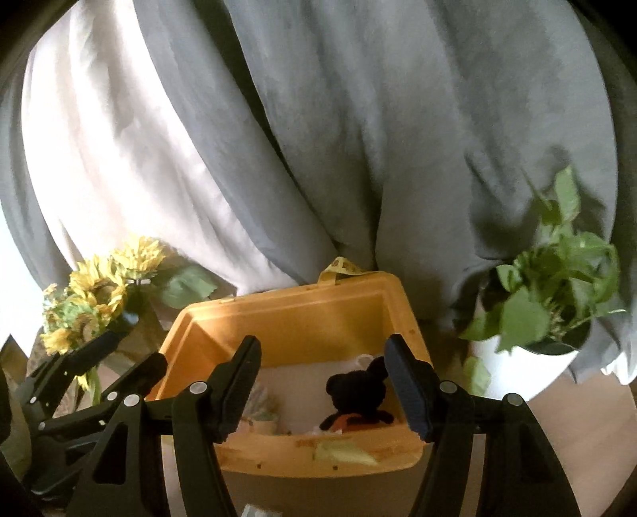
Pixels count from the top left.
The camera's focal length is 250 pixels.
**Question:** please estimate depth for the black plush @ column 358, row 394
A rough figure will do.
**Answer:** I'd estimate 0.25 meters.

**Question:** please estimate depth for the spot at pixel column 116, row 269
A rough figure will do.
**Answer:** I'd estimate 0.24 meters.

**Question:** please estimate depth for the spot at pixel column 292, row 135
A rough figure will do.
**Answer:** I'd estimate 0.22 meters.

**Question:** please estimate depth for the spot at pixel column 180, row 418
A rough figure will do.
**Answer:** I'd estimate 0.06 meters.

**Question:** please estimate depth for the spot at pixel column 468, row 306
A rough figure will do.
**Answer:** I'd estimate 0.33 meters.

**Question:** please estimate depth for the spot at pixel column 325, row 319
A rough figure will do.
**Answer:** I'd estimate 0.30 meters.

